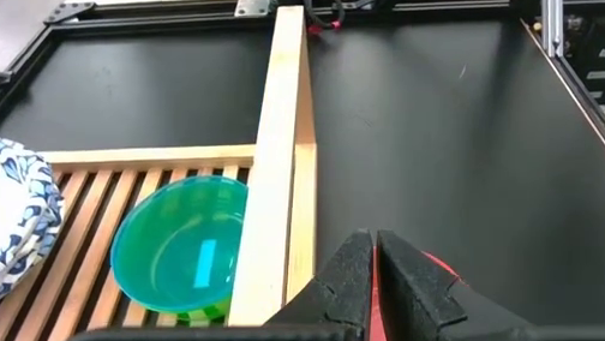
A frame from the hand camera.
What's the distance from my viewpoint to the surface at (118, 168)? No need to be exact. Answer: 17 in
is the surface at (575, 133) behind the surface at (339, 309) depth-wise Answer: yes
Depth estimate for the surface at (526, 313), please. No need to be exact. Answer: 12 in
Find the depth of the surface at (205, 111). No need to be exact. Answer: 19 in
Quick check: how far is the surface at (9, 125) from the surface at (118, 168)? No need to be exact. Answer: 7 in
